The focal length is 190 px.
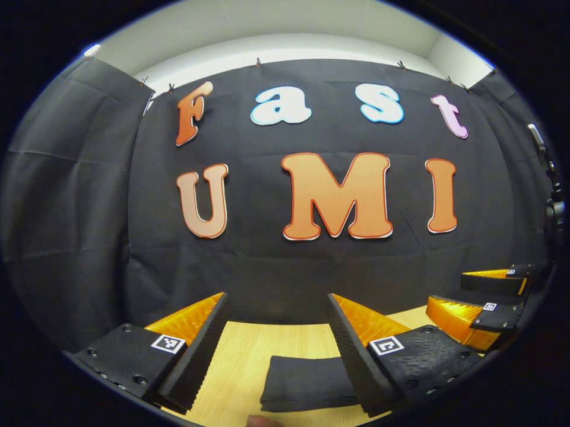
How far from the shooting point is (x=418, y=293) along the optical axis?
1.969 feet

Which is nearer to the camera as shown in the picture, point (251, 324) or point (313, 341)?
point (313, 341)

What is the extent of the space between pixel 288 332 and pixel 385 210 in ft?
2.109

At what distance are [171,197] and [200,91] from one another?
664 millimetres

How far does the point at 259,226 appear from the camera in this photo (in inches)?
26.41

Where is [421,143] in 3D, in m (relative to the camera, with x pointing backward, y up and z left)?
(-0.567, 0.322, -0.551)

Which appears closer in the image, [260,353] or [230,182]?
[260,353]

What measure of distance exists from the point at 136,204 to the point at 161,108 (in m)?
0.651

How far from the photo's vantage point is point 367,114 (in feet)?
1.970

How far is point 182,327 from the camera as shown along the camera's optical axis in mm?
77

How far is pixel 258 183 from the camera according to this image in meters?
0.671

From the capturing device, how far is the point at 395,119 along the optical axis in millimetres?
579

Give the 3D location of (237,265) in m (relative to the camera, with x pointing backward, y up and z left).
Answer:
(-0.684, -0.225, 0.182)

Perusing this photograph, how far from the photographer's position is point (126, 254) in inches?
26.04

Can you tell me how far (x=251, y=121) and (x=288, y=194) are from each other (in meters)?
0.382

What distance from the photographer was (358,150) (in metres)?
0.611

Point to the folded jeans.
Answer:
(303, 385)
